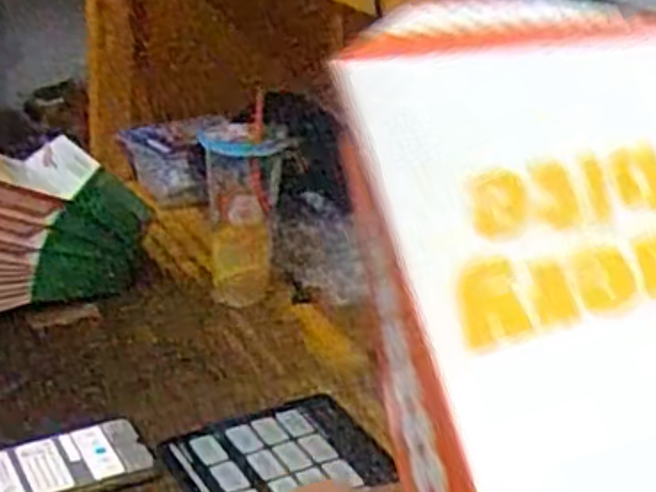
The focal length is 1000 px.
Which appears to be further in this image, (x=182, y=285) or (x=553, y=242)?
(x=182, y=285)

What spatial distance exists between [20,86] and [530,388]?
1765mm

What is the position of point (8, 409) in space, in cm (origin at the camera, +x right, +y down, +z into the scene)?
(-27.3, 14.0, 84.8)

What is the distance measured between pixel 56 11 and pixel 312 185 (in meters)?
0.73

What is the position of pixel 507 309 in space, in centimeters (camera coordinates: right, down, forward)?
(3.2, 1.1, 17.9)

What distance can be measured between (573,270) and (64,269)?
34.56 inches

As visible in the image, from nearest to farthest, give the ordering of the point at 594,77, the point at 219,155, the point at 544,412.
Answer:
the point at 544,412
the point at 594,77
the point at 219,155

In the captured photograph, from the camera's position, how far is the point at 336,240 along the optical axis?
3.669 ft

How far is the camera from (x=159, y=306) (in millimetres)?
1046

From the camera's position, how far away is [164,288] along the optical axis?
105.5 centimetres

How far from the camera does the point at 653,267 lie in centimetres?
19.3

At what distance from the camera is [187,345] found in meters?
0.97

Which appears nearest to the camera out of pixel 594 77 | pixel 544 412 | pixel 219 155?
pixel 544 412

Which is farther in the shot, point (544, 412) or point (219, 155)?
point (219, 155)

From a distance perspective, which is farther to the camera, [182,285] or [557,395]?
[182,285]

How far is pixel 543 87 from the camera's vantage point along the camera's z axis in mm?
209

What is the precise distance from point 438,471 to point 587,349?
0.116 ft

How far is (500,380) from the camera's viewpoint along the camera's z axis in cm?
17.6

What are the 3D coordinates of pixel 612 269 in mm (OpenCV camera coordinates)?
(54, 4, 189)

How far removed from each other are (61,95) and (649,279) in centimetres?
174.1

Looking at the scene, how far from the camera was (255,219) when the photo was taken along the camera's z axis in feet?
3.30

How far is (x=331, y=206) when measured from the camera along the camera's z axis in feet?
3.74

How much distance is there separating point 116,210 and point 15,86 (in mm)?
882
